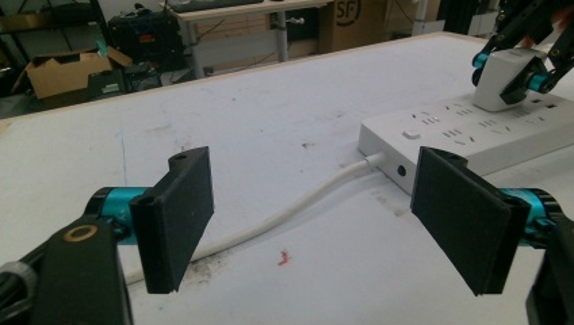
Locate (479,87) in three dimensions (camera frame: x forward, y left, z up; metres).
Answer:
(0.285, -0.188, 0.074)

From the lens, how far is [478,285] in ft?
0.246

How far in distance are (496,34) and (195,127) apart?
13.37 inches

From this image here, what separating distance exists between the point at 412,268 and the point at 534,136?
0.565 feet

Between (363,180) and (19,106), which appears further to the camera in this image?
(19,106)

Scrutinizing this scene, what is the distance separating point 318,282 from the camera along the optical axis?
178 millimetres

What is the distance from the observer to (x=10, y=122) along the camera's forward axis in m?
0.387

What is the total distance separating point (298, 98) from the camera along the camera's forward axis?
0.402 metres

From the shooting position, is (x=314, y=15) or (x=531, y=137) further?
(x=314, y=15)

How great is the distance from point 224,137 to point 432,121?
0.212 metres

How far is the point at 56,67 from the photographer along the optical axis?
1.943 metres

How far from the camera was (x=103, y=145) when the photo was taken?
12.77 inches

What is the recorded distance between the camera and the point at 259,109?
0.379 meters

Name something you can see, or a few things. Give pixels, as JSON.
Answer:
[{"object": "white cord", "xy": [298, 206]}]

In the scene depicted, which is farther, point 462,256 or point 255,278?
point 255,278

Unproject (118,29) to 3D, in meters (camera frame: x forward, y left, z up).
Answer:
(2.315, 1.341, 1.059)

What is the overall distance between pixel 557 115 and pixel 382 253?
0.227m

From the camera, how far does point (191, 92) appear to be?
1.431 feet
